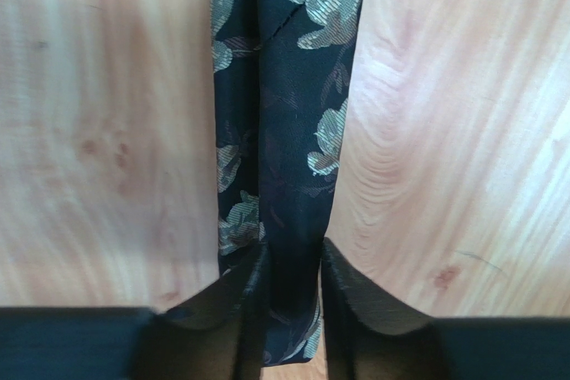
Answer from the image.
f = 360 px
Question: How far does the arm still need to advance before the fingertips are even with the fabric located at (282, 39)?
a. 1.4 inches
b. 0.8 inches
Answer: b.

